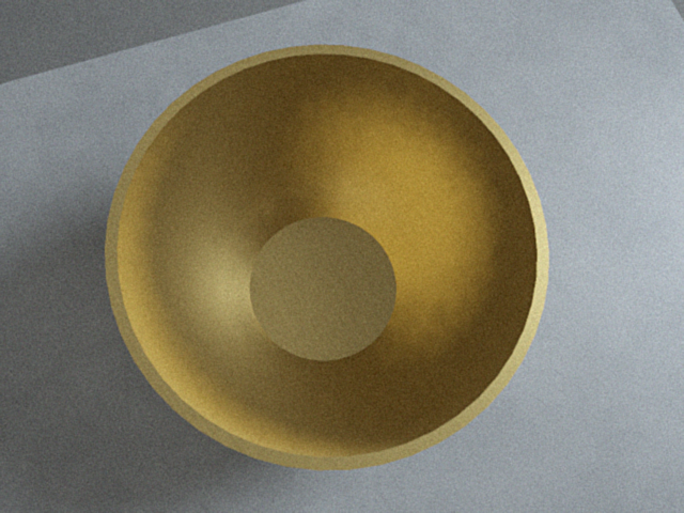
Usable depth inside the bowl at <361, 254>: 9cm
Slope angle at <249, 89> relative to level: 83°
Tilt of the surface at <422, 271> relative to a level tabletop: 45°
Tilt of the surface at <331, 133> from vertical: 29°
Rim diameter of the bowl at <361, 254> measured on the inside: 16cm
